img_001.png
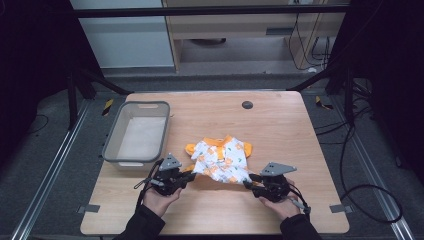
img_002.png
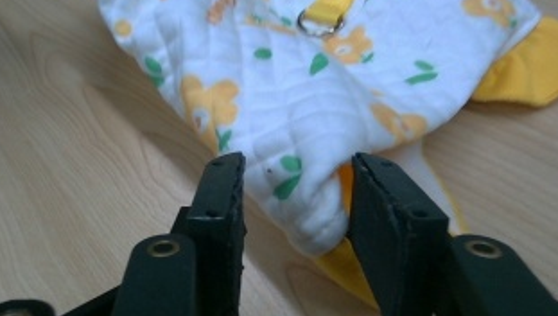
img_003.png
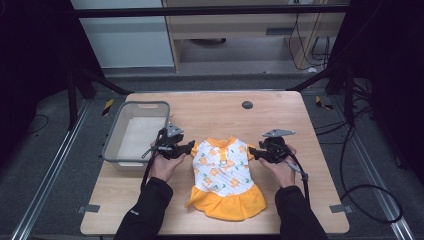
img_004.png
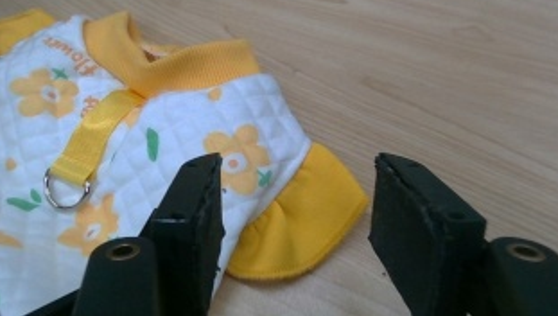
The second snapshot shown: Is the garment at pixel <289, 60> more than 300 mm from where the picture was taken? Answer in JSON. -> {"value": false}
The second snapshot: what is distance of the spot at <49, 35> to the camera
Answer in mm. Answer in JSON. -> {"value_mm": 245}
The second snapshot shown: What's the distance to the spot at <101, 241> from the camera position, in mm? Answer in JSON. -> {"value_mm": 158}
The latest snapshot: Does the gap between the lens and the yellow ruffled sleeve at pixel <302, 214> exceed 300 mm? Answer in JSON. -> {"value": false}
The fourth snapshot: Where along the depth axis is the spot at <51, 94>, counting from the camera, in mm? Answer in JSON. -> {"value_mm": 183}
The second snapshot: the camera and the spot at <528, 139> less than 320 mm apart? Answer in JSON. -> {"value": true}
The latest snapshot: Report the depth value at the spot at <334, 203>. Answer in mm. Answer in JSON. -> {"value_mm": 154}
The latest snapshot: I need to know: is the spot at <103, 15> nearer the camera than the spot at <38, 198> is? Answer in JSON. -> {"value": false}
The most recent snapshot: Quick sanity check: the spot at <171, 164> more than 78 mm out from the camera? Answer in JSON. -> {"value": true}
